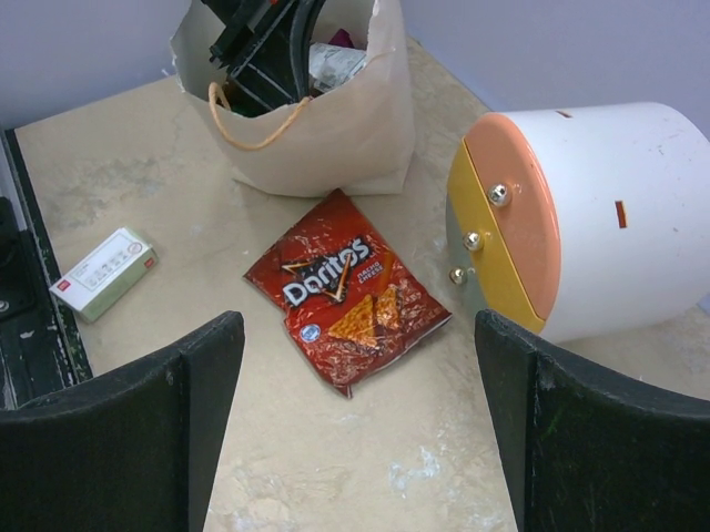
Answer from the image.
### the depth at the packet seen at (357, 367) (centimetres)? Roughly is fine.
50 cm

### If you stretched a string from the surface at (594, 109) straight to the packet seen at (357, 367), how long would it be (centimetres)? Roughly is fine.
36 cm

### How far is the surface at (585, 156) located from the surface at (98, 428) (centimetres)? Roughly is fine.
38 cm

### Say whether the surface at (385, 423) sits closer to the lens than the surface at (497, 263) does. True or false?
false

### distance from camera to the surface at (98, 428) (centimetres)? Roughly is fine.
7 cm

